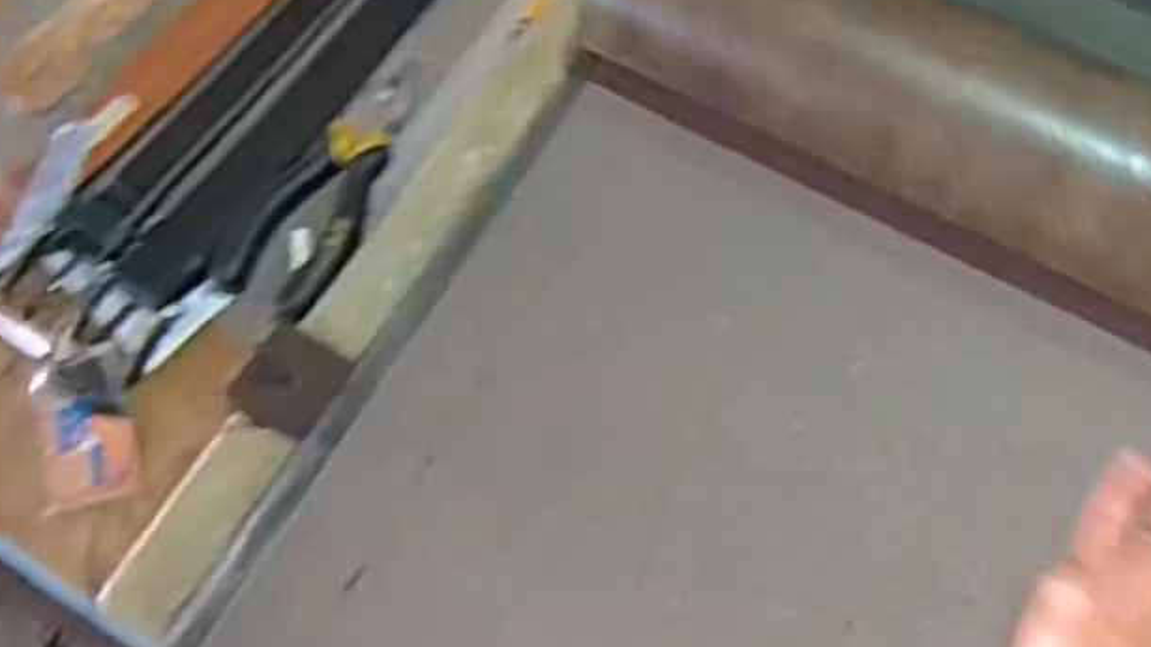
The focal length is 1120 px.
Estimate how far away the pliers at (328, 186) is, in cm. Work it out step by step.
Edge pixels: (416, 79), (230, 326)
Actual size across the view ~ 16.3 cm
Size in the image = sqrt((416 - 230)**2 + (326 - 79)**2) = 309 px
Depth = focal length * actual size / size in the image = 1120 * 16.3 / 309 = 59.1 cm
